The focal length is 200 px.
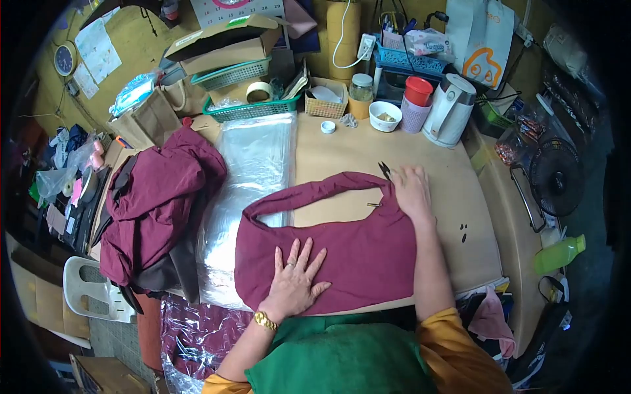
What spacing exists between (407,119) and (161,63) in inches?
34.52

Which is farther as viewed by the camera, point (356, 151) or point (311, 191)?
point (356, 151)

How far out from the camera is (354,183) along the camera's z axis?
0.449 meters

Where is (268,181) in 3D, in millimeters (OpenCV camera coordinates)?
(-111, -47, 495)

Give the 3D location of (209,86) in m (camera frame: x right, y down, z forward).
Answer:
(-0.315, -0.347, 0.487)

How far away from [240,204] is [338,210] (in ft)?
0.798

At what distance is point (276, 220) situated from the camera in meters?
0.453

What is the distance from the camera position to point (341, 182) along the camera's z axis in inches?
17.46

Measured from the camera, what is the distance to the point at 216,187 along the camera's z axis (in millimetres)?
468

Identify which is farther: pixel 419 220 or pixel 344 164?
pixel 344 164

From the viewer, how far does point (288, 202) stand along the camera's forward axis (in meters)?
0.454

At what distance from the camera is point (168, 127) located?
1.829 feet

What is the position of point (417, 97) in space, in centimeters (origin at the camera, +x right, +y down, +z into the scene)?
(29.0, -28.7, 45.4)

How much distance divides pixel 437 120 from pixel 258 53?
49.9 cm

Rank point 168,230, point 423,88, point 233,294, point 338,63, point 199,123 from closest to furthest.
point 168,230 < point 233,294 < point 423,88 < point 338,63 < point 199,123

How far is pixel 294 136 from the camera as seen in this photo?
557mm

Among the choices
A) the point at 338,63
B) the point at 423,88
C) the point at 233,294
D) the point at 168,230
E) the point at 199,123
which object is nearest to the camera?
the point at 168,230

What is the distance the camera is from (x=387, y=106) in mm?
558

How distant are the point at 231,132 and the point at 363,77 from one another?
1.436 ft

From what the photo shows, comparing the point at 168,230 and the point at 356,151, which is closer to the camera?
the point at 168,230

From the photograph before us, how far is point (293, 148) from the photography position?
54.2cm

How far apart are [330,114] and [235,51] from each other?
1.126 ft

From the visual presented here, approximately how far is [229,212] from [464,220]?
1.998 feet
